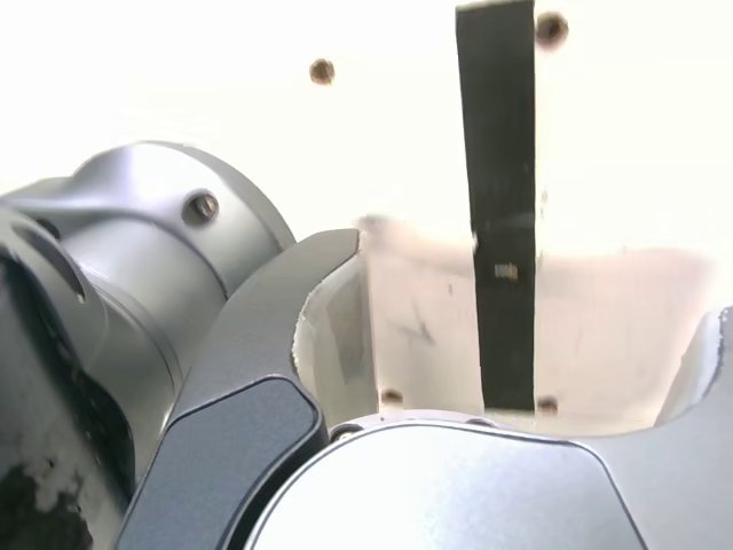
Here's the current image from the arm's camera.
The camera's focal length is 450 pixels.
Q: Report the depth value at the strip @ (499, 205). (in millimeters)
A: 143
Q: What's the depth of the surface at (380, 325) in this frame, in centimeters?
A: 18.1
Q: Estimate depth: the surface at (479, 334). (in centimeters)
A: 17.0
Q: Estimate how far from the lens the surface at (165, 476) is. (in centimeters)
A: 6.2
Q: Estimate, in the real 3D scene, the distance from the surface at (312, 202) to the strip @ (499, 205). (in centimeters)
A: 6.4
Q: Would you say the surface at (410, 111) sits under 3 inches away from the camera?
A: No.
